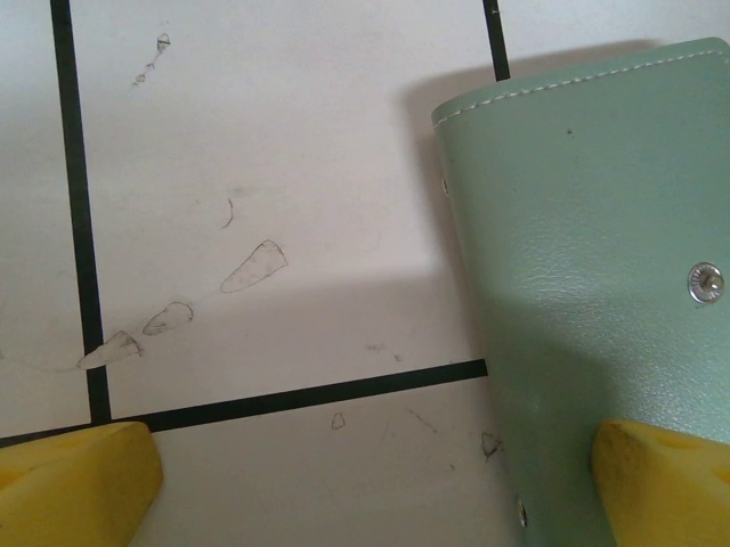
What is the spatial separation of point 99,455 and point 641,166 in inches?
4.64

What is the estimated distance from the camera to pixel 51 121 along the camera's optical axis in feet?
0.313

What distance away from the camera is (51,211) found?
9.4 centimetres

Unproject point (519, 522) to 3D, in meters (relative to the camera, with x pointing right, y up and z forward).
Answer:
(0.036, -0.056, 0.102)

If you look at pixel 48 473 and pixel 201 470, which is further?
pixel 201 470

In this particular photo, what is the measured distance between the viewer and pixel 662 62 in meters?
0.094

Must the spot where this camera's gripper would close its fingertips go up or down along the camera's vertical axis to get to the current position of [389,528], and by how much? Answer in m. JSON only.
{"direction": "down", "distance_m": 0.021}

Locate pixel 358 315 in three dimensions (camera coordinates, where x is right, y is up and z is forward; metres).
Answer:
(-0.001, -0.009, 0.101)

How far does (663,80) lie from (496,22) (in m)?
0.042

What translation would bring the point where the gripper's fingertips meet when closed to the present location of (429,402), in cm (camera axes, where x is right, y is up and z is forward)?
(1.4, 0.6, 0.8)

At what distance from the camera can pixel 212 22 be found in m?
0.102

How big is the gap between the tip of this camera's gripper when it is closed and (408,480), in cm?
1.5

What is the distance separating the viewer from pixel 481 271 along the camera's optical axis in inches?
3.71

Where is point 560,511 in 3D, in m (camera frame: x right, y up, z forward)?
(0.039, -0.047, 0.089)

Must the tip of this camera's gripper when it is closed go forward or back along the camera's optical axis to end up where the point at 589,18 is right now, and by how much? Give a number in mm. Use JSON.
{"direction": "forward", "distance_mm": 23}

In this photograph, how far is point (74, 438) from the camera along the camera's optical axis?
3.15 inches

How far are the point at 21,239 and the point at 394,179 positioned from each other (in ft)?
0.264

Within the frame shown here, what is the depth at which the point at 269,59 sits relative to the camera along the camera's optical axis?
10.3cm

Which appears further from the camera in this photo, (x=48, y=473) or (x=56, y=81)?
(x=56, y=81)

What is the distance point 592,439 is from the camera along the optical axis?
0.090 m

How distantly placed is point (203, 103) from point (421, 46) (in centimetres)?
5.3

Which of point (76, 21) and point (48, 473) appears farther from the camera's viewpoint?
point (76, 21)

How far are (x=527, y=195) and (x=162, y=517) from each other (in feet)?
0.326

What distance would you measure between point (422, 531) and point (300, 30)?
11.8 centimetres

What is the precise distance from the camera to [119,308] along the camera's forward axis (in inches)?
3.70
